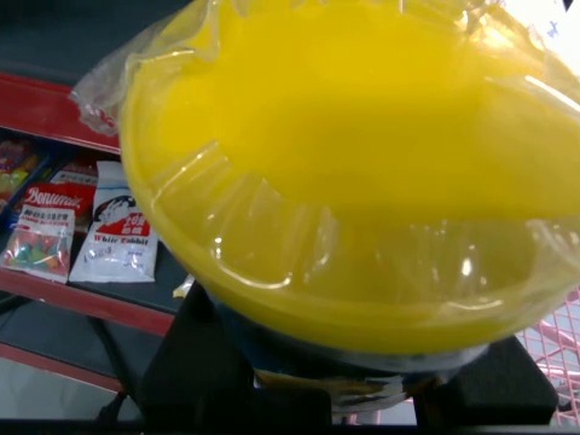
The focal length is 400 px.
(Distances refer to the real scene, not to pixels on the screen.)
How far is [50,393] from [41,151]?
617 millimetres

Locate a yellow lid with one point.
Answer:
(364, 157)

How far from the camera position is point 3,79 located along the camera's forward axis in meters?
0.278

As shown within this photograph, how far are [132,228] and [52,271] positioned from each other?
0.144m

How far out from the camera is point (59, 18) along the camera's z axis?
32.7cm

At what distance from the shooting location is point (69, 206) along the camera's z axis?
668 millimetres

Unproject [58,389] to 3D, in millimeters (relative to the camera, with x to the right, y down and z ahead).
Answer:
(-577, 429, 980)

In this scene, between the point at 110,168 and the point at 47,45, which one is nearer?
the point at 47,45

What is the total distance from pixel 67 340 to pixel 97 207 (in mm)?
494

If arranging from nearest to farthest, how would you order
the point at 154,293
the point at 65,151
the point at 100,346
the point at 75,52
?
the point at 75,52
the point at 154,293
the point at 65,151
the point at 100,346

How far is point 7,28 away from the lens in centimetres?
31.4

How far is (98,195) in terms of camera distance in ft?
2.230

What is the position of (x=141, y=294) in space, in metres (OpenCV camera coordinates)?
(-0.237, 0.123, 0.630)

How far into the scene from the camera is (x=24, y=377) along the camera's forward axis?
3.248ft

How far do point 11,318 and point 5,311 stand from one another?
2.7 centimetres

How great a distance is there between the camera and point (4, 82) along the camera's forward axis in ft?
0.912

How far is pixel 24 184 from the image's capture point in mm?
708

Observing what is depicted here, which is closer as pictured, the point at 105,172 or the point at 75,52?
the point at 75,52
